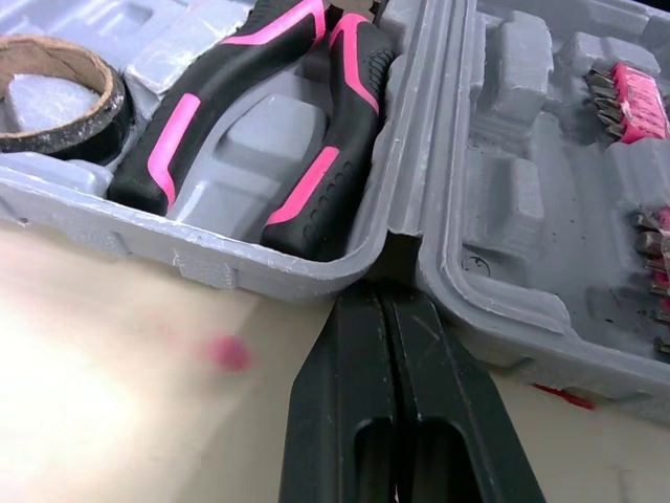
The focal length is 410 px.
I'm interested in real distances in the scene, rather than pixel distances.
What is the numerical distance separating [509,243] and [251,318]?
0.07 metres

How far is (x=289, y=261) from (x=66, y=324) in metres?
0.05

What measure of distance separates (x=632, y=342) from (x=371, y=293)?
6.8 centimetres

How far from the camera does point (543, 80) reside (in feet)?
0.45

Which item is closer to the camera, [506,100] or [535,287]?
[535,287]

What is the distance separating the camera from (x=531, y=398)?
0.305 ft

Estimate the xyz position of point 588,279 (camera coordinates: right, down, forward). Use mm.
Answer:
(68, 6, 110)

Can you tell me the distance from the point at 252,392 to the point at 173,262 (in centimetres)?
3.2

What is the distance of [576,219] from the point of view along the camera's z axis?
0.12 meters

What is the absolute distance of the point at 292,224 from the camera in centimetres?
8.4

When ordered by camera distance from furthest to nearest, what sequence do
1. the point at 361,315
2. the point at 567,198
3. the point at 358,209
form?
the point at 567,198 → the point at 358,209 → the point at 361,315

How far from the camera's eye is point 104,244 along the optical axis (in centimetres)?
8.8

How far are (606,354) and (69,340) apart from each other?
108 mm

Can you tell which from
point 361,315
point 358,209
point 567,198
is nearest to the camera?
point 361,315

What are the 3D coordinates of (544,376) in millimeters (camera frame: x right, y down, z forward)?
(45, 26, 88)

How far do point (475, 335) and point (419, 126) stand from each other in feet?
0.18

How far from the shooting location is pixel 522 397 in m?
0.09

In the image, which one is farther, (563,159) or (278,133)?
(563,159)

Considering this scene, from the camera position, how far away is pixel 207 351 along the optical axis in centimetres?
8.8

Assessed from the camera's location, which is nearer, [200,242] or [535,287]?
[200,242]

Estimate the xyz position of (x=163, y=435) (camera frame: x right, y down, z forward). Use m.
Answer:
(-0.033, 0.035, 0.079)

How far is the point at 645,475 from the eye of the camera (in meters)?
0.09

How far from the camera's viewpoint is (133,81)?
0.345 feet
